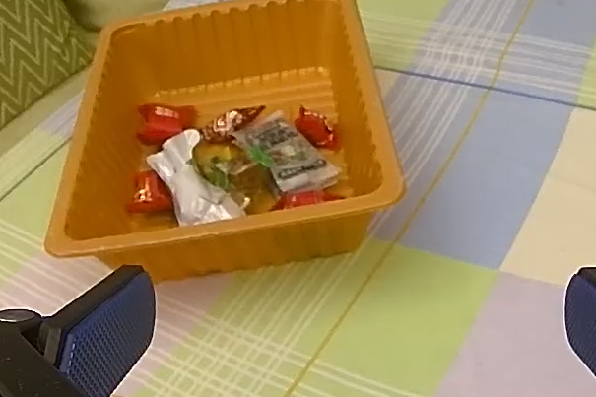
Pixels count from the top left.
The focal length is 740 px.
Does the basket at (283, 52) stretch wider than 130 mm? Yep
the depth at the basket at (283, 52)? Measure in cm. 62.7
